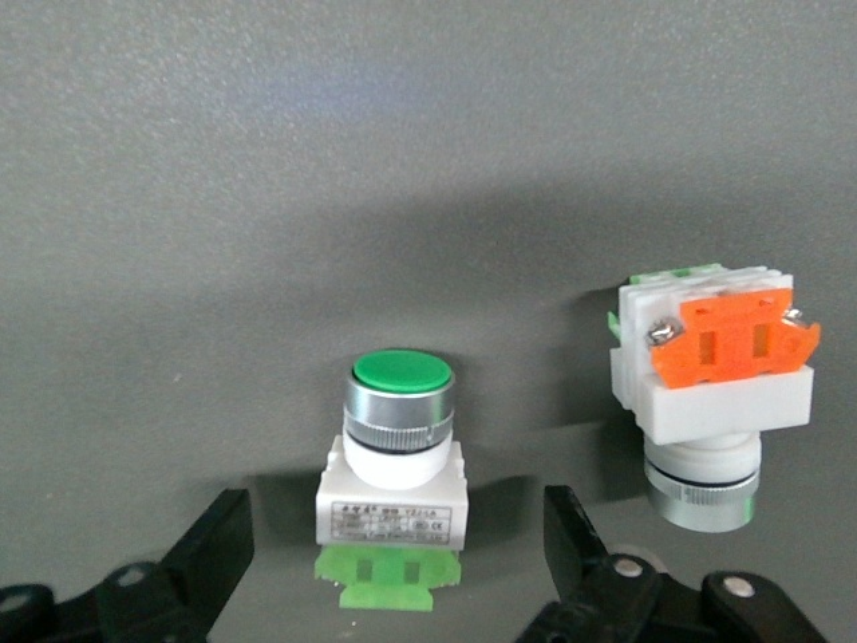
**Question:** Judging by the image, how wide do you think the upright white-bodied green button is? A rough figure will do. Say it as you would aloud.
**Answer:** Four centimetres.

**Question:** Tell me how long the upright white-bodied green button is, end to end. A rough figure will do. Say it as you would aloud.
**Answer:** Seven centimetres.

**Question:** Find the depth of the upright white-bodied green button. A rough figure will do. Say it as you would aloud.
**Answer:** Twelve centimetres.

